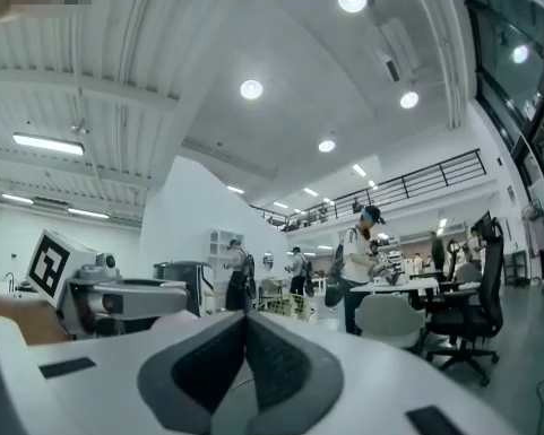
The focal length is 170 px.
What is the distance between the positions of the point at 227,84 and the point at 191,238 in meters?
4.092

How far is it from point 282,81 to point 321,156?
337.2 cm

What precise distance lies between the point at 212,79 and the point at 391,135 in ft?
21.009

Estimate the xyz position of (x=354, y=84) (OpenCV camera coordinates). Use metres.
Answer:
(2.378, -3.688, 3.970)

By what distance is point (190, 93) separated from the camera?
119.6cm

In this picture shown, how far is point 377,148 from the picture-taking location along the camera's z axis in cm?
555.1

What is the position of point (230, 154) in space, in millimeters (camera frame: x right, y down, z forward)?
(-1609, -2525, 6439)

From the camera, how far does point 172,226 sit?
2.835 meters

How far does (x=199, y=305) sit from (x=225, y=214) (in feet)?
7.580

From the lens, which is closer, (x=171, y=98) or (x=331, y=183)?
(x=171, y=98)

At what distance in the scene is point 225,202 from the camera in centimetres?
402.3

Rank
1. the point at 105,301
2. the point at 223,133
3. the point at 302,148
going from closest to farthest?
the point at 105,301 → the point at 223,133 → the point at 302,148

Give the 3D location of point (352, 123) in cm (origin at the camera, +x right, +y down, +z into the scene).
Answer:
(276.8, -316.5, 528.8)

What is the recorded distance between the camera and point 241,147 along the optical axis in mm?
6167

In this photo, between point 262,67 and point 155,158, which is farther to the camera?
point 262,67

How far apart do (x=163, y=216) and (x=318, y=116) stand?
526.7 cm

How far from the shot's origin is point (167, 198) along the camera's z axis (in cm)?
292.0

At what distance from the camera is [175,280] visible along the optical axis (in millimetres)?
1968

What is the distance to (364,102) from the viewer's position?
14.669ft

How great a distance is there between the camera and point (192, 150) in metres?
5.788

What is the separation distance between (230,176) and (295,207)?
3.775 meters

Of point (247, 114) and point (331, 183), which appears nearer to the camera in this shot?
point (247, 114)

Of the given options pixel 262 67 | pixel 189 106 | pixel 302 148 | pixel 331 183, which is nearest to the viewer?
pixel 189 106
